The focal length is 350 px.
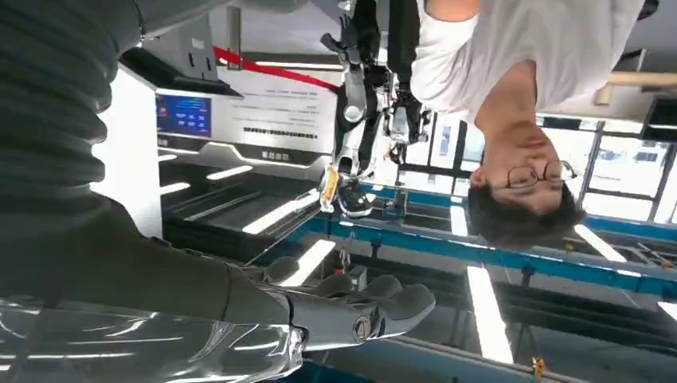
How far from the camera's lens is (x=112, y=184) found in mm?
3165

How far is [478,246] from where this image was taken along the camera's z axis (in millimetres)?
4523

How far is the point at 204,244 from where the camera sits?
414.7 centimetres

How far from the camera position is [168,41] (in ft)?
3.945
